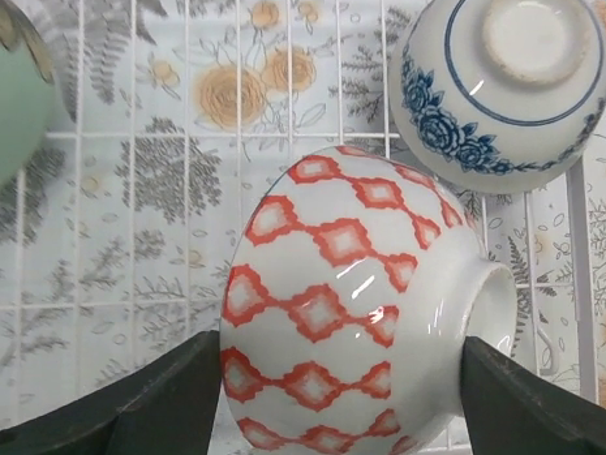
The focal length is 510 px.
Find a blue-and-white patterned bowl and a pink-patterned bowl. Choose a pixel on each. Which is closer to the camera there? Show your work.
Blue-and-white patterned bowl: pixel (501, 71), depth ~ 22.3 cm
Pink-patterned bowl: pixel (361, 280), depth ~ 13.5 cm
Comparison: 13.5 < 22.3
Answer: pink-patterned bowl
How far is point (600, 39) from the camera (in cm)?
23.7
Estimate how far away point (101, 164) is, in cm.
29.4
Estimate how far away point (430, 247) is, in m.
0.14
